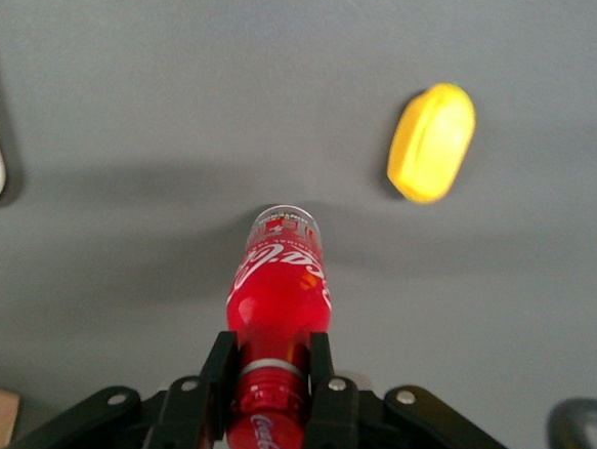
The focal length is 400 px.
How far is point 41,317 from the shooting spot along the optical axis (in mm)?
343

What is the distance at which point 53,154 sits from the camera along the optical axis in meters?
0.290

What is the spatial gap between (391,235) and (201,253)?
159 millimetres

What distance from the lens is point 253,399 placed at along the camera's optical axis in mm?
122

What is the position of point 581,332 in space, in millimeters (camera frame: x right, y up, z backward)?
(270, -103, -379)

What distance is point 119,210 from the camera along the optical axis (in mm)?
309

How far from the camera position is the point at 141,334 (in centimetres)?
35.5

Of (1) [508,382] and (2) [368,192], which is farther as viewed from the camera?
(1) [508,382]

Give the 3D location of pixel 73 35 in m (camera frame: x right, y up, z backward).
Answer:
(-0.153, 0.128, -0.260)

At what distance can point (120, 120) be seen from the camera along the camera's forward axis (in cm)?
28.3

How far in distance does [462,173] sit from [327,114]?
0.118m

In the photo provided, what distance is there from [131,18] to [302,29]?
0.115 metres

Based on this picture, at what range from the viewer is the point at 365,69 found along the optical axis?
0.278 m

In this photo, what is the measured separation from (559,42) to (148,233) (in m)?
0.338

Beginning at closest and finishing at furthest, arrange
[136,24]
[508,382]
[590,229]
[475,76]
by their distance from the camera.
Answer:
[136,24] → [475,76] → [590,229] → [508,382]

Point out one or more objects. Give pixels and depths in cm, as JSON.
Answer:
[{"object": "coke bottle", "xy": [279, 280], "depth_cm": 17.9}]

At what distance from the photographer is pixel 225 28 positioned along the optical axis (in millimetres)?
264

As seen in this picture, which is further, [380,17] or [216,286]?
[216,286]
